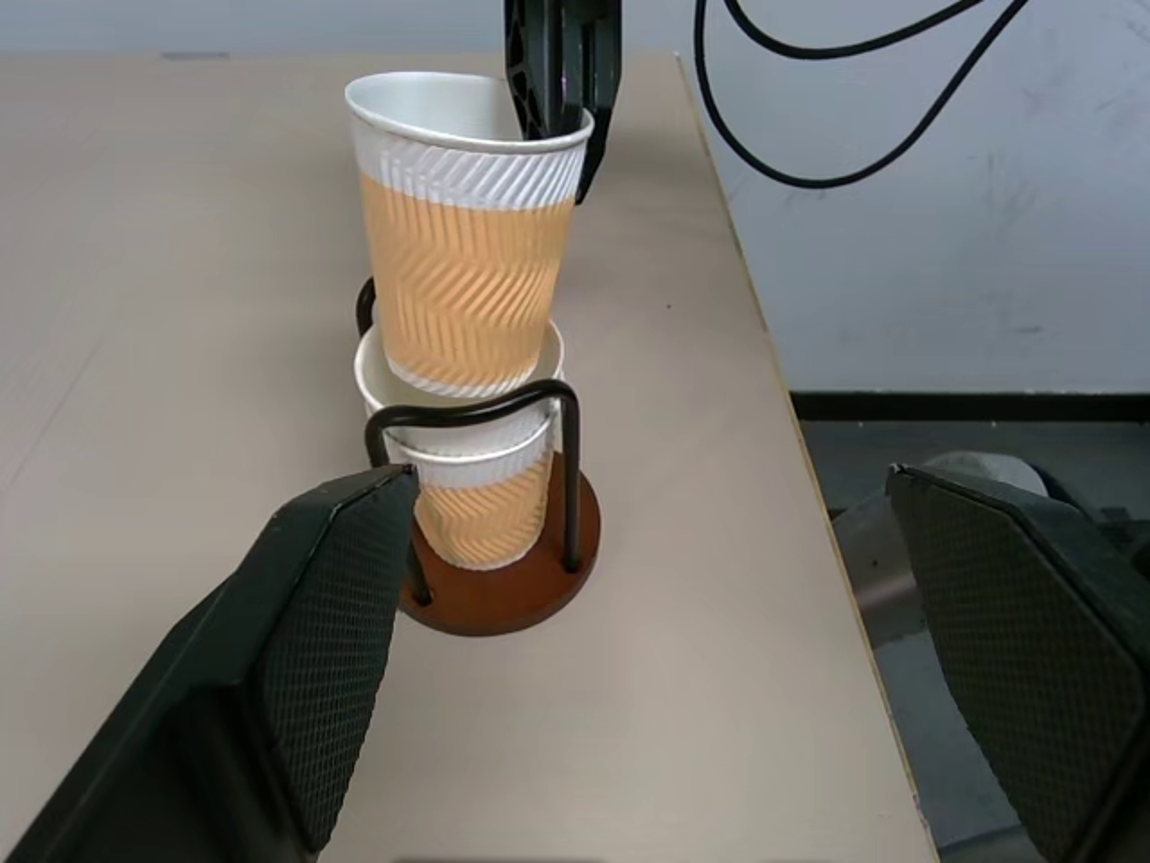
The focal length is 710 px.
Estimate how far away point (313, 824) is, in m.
0.07
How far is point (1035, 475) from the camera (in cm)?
43.9
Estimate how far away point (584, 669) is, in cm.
28.3
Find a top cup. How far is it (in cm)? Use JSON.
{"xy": [469, 202], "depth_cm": 18.7}
